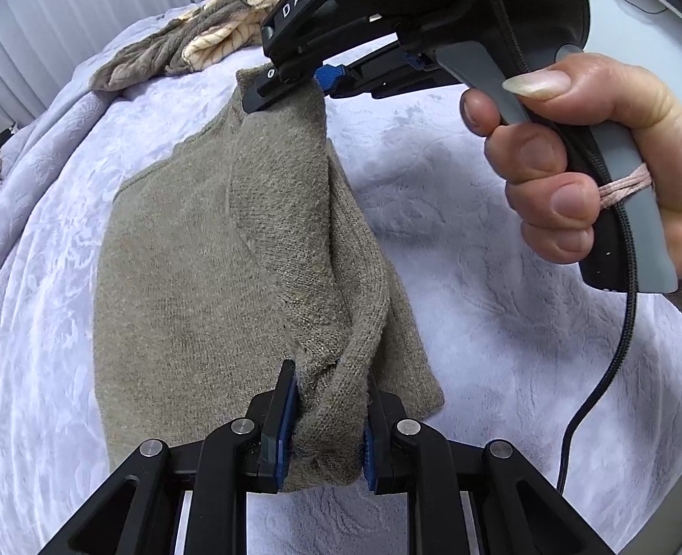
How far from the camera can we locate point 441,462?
0.202 feet

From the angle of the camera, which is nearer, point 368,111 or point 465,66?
point 465,66

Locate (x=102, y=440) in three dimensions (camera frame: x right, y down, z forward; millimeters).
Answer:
(-189, 128, 159)

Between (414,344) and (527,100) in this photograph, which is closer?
(527,100)

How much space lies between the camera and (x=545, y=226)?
0.284ft

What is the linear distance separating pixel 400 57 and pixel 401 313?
142 millimetres

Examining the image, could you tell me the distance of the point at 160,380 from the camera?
144 mm

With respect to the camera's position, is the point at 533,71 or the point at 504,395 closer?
the point at 533,71

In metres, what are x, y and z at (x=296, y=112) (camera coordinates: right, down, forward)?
(-0.022, -0.084, 0.138)

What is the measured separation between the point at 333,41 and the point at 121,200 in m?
0.260

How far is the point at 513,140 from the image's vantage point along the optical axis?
0.080 m

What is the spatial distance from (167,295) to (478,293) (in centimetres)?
19.5

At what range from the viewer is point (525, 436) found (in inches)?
5.32

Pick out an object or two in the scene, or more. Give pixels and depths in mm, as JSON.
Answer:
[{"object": "knit garment", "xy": [206, 270], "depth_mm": 162}]

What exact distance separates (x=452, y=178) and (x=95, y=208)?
14.87 inches

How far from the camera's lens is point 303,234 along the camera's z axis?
12.2cm

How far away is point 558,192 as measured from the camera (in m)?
0.076

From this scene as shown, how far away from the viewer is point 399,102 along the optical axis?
27.0cm
